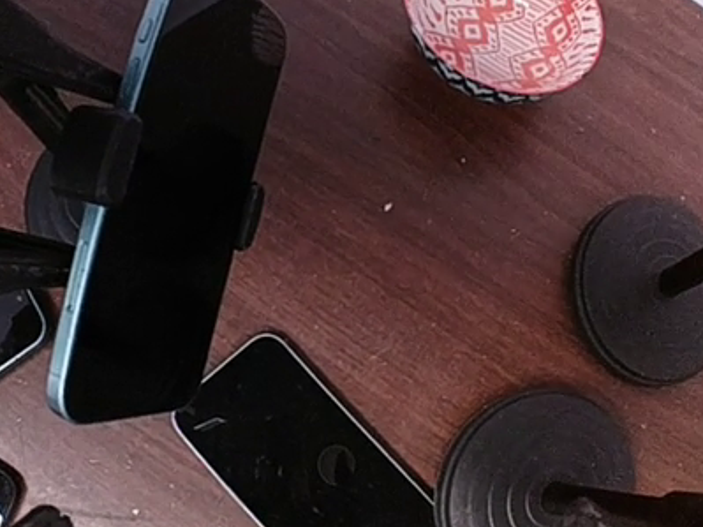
<question>i need the depth for the spot at (x=192, y=9)
Answer in a sentence.</question>
<answer>That's 15.9 cm.</answer>
<question>i need the depth for the spot at (x=499, y=55)
Answer in a sentence.</question>
<answer>That's 34.9 cm.</answer>
<question>i need the depth for the spot at (x=212, y=378)
Answer in a sentence.</question>
<answer>That's 29.2 cm.</answer>
<question>i need the depth for the spot at (x=288, y=363)
Answer in a sentence.</question>
<answer>That's 29.9 cm.</answer>
<question>i need the depth for the spot at (x=457, y=148)
Answer in a sentence.</question>
<answer>That's 34.1 cm.</answer>
<question>i need the depth for the spot at (x=388, y=485)
Answer in a sentence.</question>
<answer>That's 28.8 cm.</answer>
